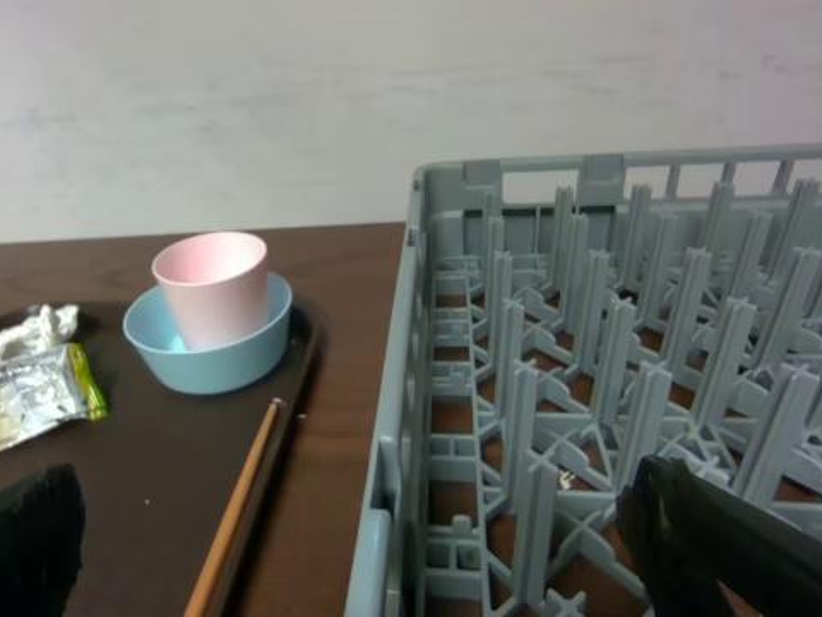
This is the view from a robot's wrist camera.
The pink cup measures 2.6 inches across.
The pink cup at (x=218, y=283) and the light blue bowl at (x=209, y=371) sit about 2.4 inches from each other.
